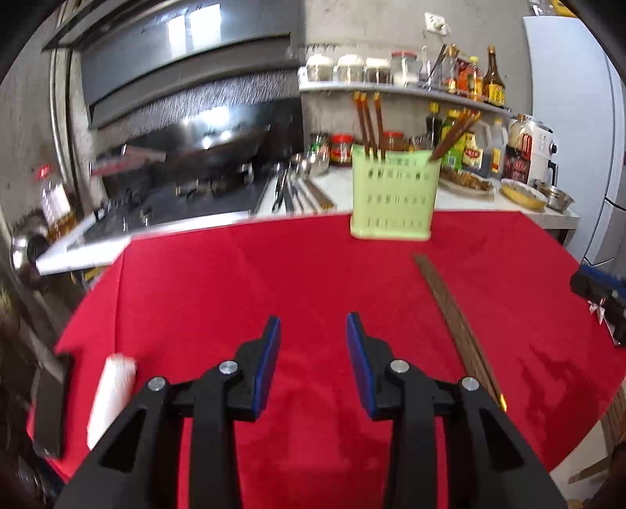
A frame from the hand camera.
<question>For this image, determine the depth of the point at (202,286). [centimeters]</question>
<answer>31.4 cm</answer>
<question>What's the spatial distance between the point at (405,238) and the point at (318,446)? [centimeters]</question>
<answer>33.1 cm</answer>
<question>What depth does the camera see the point at (369,352) at? [centimeters]</question>
<answer>8.6 cm</answer>
<question>What's the distance to the point at (424,391) from the camera position? [centimeters]</question>
<answer>6.2 cm</answer>
<question>How far does the camera sit from the point at (318,446)? [centimeters]</question>
<answer>15.0 cm</answer>
